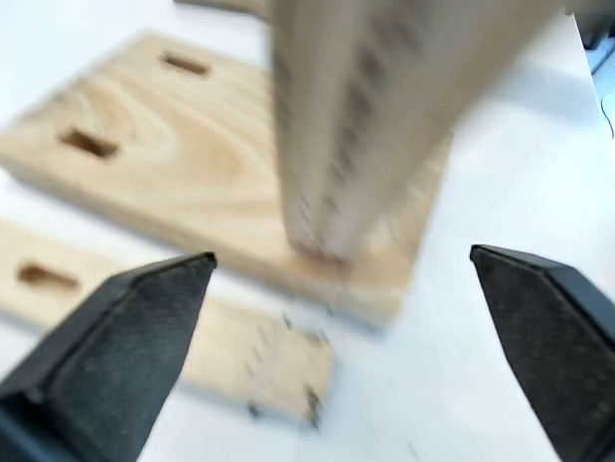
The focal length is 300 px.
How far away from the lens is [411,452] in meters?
0.129

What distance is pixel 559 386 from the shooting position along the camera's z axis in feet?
0.185

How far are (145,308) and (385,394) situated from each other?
119 mm

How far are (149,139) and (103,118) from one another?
34 mm

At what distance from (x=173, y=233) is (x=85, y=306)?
10.9 centimetres

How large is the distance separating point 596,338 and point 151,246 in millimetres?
186

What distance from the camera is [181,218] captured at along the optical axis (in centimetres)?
16.8

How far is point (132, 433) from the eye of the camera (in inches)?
2.48

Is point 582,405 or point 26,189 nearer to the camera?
point 582,405

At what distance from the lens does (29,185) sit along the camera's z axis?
0.189m

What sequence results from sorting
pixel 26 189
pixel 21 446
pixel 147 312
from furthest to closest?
pixel 26 189, pixel 147 312, pixel 21 446

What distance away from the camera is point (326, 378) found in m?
0.137

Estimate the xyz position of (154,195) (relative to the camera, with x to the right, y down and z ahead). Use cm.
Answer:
(-8.4, -1.9, 17.4)

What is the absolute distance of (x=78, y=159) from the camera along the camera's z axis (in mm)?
184

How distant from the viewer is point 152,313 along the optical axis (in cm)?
7.0

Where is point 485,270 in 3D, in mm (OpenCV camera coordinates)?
(54, 12, 87)

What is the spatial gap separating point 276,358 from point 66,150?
170 mm

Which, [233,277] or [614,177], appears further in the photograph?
[614,177]

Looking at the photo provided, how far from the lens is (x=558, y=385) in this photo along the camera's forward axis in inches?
2.24

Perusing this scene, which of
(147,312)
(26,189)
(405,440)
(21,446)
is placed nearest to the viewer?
(21,446)

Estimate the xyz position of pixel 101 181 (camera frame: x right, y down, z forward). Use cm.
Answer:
(-11.3, -2.7, 17.7)

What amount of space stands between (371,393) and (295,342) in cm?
4.4

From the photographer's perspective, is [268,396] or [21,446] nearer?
[21,446]
